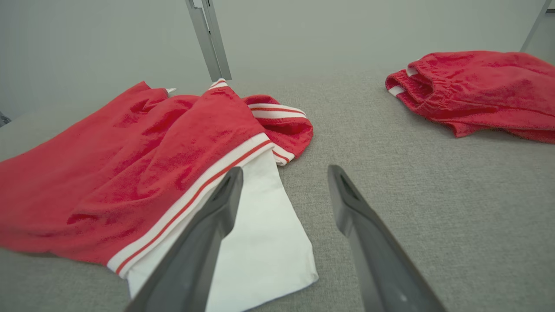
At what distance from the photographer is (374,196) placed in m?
0.182

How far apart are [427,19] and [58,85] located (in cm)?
127.2

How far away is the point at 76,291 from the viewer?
155mm

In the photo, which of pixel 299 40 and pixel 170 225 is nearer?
pixel 170 225

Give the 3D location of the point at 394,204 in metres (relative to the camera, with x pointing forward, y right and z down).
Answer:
(0.176, 0.098, 0.040)

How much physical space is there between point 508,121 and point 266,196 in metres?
0.252

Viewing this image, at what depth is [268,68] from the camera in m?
0.703

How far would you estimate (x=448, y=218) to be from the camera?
0.163 m

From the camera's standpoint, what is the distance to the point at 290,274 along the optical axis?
0.144 m

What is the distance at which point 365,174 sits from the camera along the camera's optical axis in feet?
0.654

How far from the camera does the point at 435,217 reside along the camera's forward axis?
0.540ft

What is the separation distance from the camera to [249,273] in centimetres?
14.8

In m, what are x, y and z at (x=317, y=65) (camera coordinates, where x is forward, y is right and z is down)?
(0.689, 0.133, -0.293)

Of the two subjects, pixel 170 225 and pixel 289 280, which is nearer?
pixel 289 280

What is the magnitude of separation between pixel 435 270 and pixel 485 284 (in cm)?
3.1

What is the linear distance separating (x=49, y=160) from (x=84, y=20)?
629 millimetres

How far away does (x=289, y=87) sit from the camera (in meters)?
0.351

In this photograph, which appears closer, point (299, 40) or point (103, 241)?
point (103, 241)

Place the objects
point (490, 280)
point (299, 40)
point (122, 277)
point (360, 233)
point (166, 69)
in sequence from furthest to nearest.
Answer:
point (166, 69)
point (299, 40)
point (122, 277)
point (490, 280)
point (360, 233)

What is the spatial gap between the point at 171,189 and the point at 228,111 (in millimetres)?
88

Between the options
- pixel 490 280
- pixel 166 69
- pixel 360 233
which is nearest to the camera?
pixel 360 233

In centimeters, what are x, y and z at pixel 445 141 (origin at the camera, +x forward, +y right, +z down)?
(22.0, 17.7, -1.5)

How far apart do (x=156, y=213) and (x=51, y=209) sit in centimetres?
11.7
